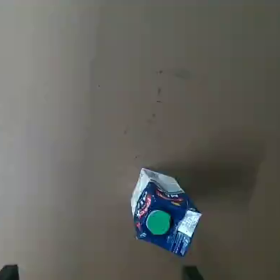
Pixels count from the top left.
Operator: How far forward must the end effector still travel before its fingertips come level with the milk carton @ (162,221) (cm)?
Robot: Looks like 22.4 centimeters.
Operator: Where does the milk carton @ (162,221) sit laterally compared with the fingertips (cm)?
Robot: Close to 7.0 centimeters right.
